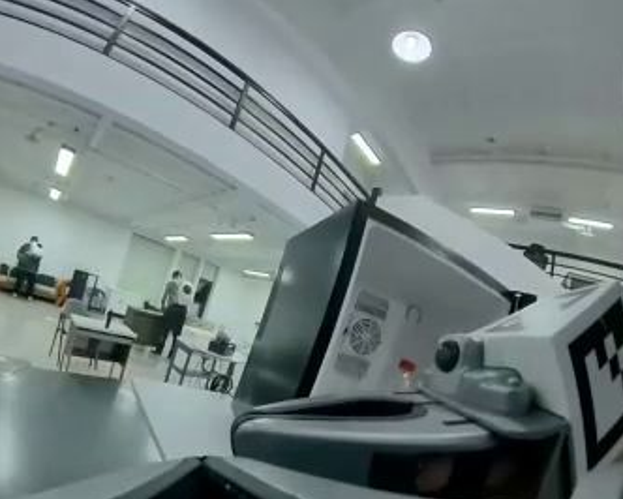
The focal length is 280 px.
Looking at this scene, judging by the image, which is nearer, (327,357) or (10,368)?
(327,357)

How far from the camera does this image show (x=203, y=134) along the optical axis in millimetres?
2734

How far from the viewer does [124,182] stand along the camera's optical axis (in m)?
4.04

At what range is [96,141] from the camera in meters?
2.67

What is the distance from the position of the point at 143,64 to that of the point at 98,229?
4652mm

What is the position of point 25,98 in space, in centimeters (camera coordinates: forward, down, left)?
(198.5, -194.2, 281.6)

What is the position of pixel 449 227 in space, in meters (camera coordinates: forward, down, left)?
(4.638, -0.378, -2.133)

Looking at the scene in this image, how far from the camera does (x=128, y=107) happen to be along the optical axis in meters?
2.11

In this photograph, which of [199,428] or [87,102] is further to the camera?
[87,102]

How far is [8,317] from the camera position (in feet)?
8.61

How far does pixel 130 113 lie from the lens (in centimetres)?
212.0

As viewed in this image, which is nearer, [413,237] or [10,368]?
[413,237]

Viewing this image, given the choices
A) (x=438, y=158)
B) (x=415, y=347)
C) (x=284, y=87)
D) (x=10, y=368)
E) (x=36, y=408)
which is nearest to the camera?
(x=415, y=347)

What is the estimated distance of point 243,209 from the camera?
14.462 feet

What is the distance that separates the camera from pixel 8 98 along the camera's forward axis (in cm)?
191.2

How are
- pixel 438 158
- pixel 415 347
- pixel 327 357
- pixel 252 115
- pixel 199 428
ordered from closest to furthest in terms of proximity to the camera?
1. pixel 327 357
2. pixel 199 428
3. pixel 415 347
4. pixel 252 115
5. pixel 438 158

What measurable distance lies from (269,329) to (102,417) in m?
1.74

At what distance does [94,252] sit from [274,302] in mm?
6695

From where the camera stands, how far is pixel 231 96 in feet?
10.60

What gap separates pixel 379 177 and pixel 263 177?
4.43 metres

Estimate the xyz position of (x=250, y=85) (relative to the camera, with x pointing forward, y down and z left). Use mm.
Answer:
(3391, -2049, 608)

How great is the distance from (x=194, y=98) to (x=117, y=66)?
0.92 m

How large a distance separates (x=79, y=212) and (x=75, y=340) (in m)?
4.83
